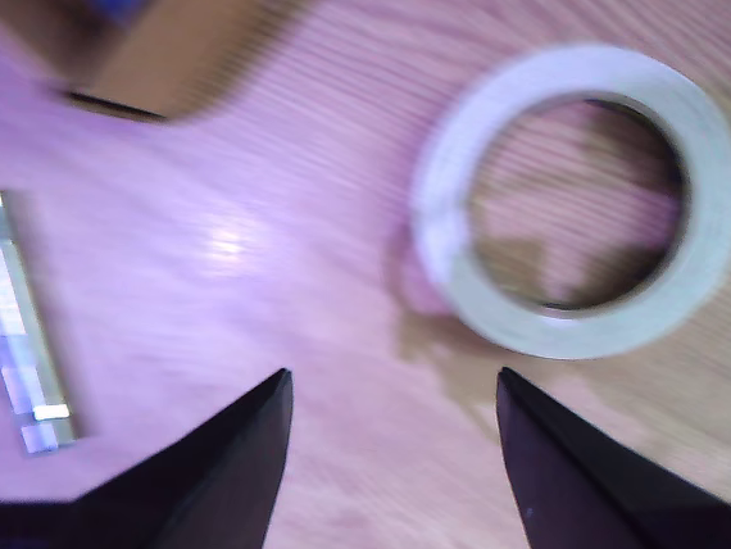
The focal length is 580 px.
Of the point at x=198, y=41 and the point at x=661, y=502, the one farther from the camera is the point at x=198, y=41.
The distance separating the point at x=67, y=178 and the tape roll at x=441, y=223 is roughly 155 mm.
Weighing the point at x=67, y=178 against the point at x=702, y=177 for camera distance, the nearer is the point at x=702, y=177.
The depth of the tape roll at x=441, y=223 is 226 mm.
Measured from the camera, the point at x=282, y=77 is 231 mm away.
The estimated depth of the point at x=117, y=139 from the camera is 241 mm.
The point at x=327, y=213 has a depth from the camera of 235 mm.
